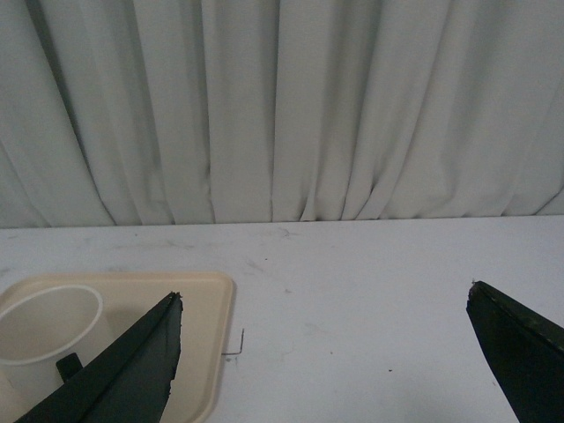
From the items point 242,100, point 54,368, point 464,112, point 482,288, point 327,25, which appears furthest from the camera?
point 464,112

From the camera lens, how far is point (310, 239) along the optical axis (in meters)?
0.576

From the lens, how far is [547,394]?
0.242 ft

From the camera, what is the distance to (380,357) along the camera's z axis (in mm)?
384

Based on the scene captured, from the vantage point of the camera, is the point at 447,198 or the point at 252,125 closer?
the point at 252,125

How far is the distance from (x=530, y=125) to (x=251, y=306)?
0.482 meters

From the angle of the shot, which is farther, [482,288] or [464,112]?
[464,112]

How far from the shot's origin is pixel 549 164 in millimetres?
561

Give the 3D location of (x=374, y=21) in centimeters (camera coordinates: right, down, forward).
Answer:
(11.8, -24.8, 44.4)

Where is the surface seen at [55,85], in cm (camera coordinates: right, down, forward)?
(-30.7, -17.8, 47.1)

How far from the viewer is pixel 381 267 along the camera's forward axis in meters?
0.516

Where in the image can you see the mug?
(44, 330)

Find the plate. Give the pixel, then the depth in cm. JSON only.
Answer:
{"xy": [212, 345], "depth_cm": 39.6}

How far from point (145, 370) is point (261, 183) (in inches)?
19.37

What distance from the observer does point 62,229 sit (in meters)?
0.605

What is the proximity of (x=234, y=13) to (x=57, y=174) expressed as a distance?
0.360 metres

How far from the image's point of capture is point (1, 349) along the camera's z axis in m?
0.306

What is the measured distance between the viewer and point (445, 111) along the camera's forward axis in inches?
19.85

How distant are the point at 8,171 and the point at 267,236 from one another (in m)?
0.410
